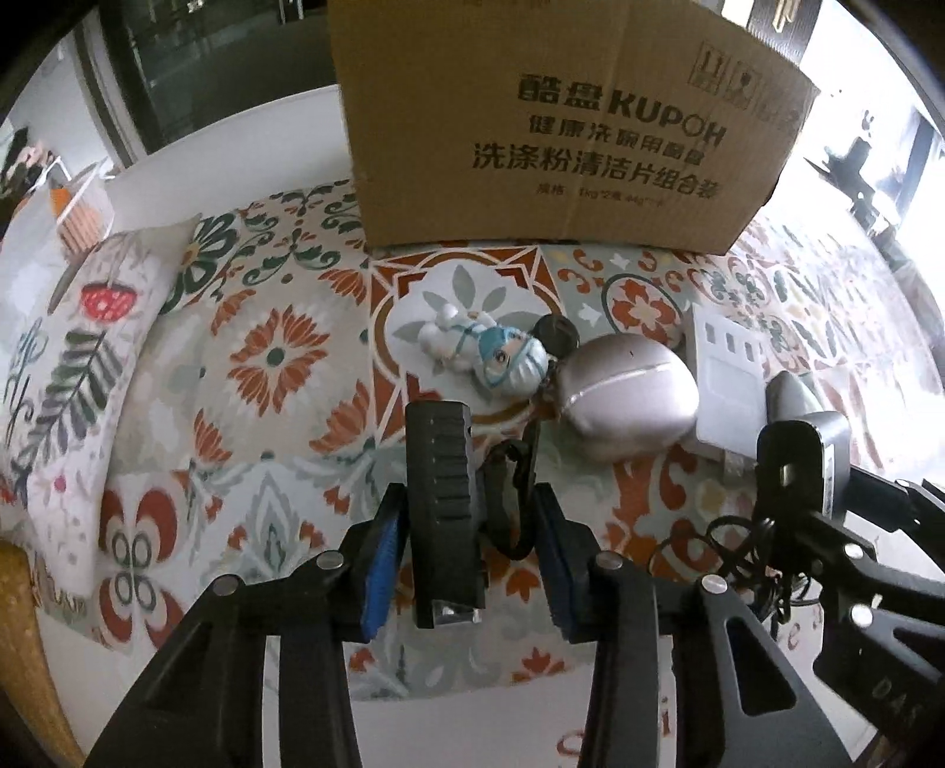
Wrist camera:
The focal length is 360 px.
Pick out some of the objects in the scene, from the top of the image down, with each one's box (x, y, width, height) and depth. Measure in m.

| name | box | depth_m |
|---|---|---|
| blue white figurine | [419, 304, 130, 95] | 0.127 |
| silver oval object | [555, 334, 144, 129] | 0.123 |

